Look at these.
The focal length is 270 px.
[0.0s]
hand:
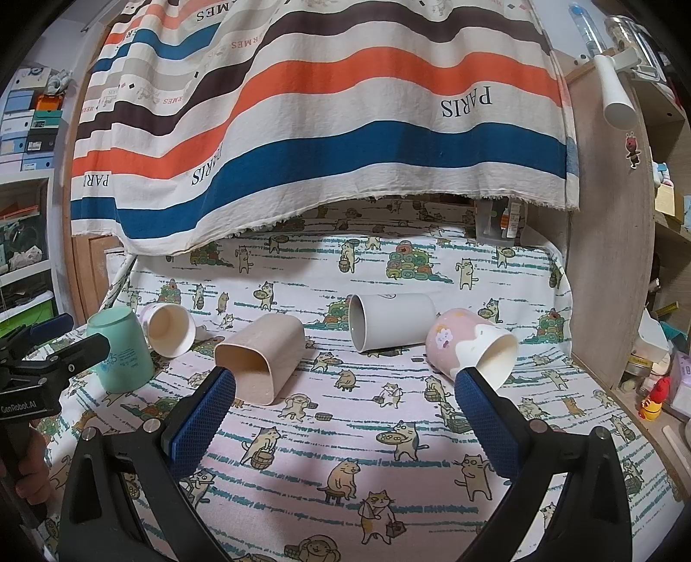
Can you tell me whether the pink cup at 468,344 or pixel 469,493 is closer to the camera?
The nearer to the camera, of the pink cup at 468,344 and pixel 469,493, is pixel 469,493.

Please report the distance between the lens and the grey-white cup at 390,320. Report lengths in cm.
The camera sees the grey-white cup at 390,320 at a depth of 34.1 cm.

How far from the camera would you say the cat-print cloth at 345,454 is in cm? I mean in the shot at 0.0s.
From where the picture was taken, the cat-print cloth at 345,454 is about 19.2 cm away.

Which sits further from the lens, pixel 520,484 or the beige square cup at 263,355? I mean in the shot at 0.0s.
Comparing the beige square cup at 263,355 with pixel 520,484, the object at greater depth is the beige square cup at 263,355.

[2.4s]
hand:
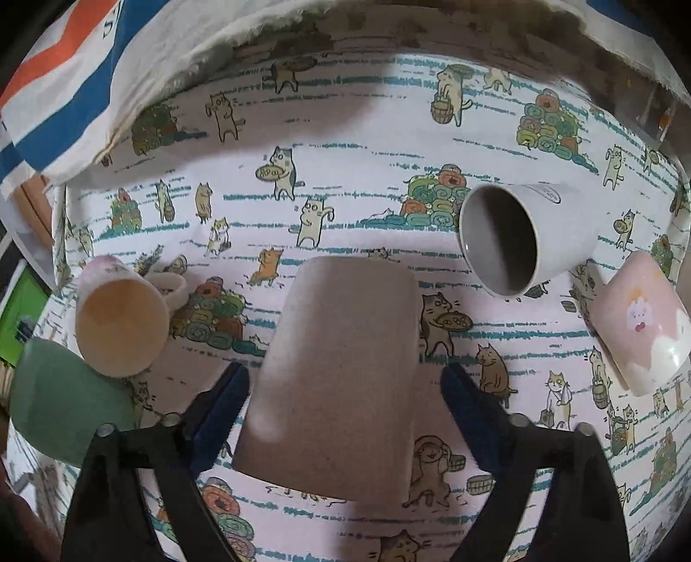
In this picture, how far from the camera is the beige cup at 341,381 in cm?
The camera is separated from the beige cup at 341,381 by 8.7 cm.

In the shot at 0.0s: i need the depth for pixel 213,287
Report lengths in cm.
The distance between the camera and pixel 213,287 comes out to 48.0 cm.

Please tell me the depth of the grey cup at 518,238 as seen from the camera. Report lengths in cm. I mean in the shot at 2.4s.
The camera is separated from the grey cup at 518,238 by 18.8 cm.

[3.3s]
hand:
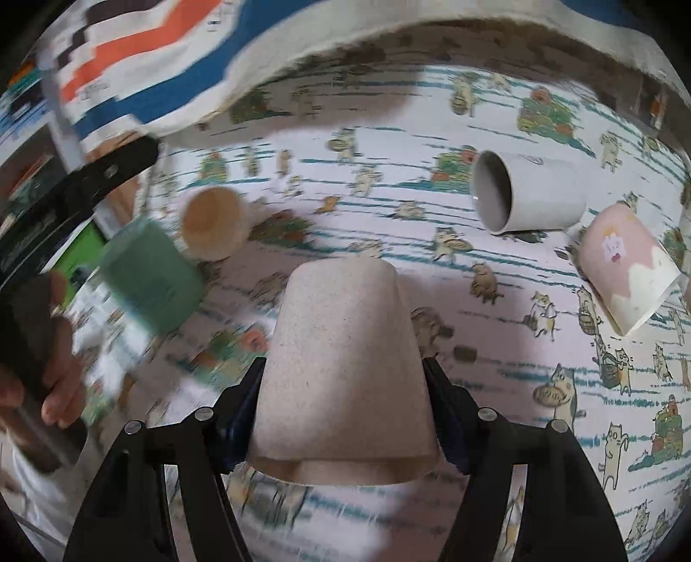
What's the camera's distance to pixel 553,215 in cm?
Seen from the camera, pixel 553,215 lies at a depth of 18.6 cm.

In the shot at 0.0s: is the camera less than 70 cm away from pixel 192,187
yes

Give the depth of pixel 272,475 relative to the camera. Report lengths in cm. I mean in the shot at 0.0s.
The scene depth at pixel 272,475 is 16.6 cm.

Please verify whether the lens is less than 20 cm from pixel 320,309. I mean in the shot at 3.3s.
yes

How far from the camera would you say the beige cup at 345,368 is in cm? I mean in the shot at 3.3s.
The beige cup at 345,368 appears at a camera distance of 8.5 cm.

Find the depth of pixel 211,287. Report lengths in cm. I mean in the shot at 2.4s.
The image puts pixel 211,287 at a depth of 20.6 cm.

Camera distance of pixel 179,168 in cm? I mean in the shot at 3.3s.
Pixel 179,168 lies at roughly 39.9 cm from the camera.

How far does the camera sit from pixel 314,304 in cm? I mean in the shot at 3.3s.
The image puts pixel 314,304 at a depth of 10.7 cm.

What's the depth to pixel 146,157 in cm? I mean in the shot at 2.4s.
In camera coordinates, pixel 146,157 has a depth of 20.8 cm.

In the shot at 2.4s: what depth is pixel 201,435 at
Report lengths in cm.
Relative to the camera, pixel 201,435 sits at a depth of 6.3 cm.

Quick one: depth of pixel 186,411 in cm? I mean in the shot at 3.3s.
The z-distance from the camera to pixel 186,411 is 15.7 cm.

